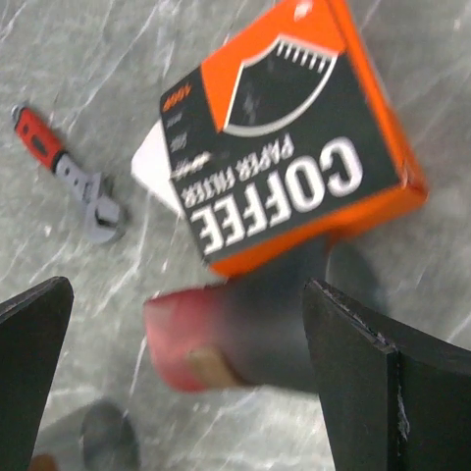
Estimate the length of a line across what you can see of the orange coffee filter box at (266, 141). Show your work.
Physical size ≈ 13.8 cm
Edges: (172, 184), (383, 90)
Size in the image = sqrt((383 - 172)^2 + (184 - 90)^2) = 231 px
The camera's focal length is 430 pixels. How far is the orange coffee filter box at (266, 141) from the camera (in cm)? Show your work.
Distance = focal length * physical size / size in the image = 430 * 13.8 / 231 = 25.7 cm
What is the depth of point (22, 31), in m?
0.54
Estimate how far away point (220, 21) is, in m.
0.35
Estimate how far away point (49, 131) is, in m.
0.47
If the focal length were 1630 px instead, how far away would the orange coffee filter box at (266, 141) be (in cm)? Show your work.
Distance = focal length * physical size / size in the image = 1630 * 13.8 / 231 = 97.4 cm
